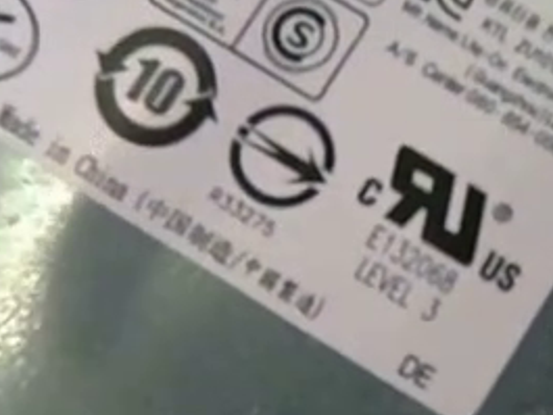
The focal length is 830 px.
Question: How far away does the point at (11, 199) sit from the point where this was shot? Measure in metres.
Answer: 0.049 metres

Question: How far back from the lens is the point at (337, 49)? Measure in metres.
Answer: 0.048 metres

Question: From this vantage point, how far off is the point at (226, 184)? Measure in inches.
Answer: 1.9 inches

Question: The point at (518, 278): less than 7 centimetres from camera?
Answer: Yes

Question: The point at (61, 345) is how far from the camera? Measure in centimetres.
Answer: 4.8 centimetres

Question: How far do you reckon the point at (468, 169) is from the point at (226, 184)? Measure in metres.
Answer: 0.014 metres

